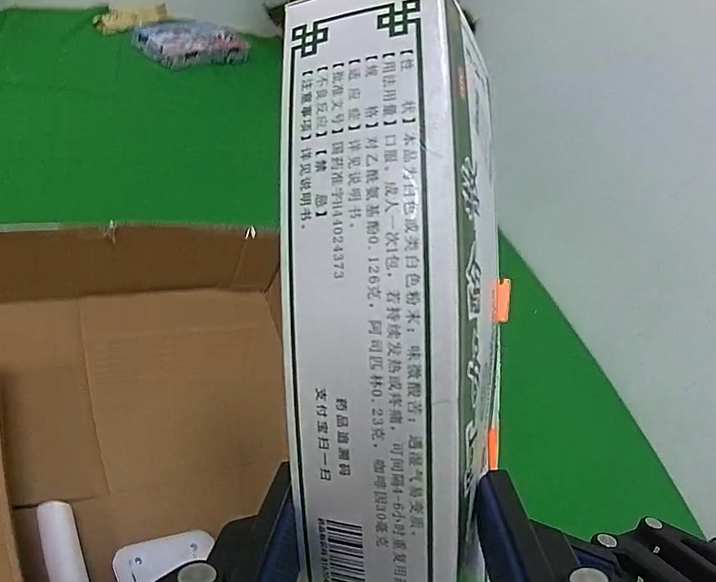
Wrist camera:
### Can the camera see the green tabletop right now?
Yes

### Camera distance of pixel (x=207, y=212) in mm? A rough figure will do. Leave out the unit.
530

